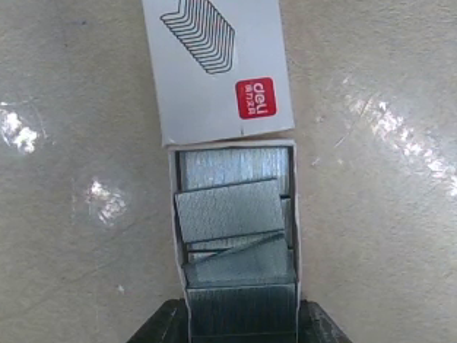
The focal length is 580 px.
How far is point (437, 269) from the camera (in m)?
0.15
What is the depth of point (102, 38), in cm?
14.4
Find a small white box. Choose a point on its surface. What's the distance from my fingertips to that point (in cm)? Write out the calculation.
Where the fingertips would meet: pixel (244, 314), depth ≈ 14.9 cm
Small white box: pixel (210, 9), depth ≈ 12.6 cm
Forward = object depth − fingertip depth = 12.6 − 14.9 = -2.3 cm
Right of the fingertips ≈ -0.7 cm
Down from the fingertips ≈ -7.0 cm
Total distance = √(forward² + right² + down²) = √((-2.3)² + (-0.7)² + (-7.0)²) = 7.4 cm
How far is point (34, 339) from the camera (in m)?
0.16
